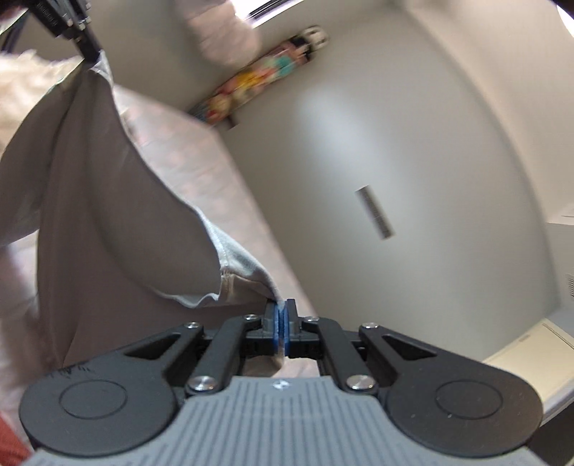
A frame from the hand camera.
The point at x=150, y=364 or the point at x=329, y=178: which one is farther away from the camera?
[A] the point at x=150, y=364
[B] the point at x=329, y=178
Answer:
B
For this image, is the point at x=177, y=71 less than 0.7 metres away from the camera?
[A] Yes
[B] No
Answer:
B
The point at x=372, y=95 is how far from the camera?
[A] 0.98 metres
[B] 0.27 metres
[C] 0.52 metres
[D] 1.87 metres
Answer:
D
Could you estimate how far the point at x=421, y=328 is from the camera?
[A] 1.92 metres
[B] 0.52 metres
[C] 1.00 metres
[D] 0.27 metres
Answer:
A
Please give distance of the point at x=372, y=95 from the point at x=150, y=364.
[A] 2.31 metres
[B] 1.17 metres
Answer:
A
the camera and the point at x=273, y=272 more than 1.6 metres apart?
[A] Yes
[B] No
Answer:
B
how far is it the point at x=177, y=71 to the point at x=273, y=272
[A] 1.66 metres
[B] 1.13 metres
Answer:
A
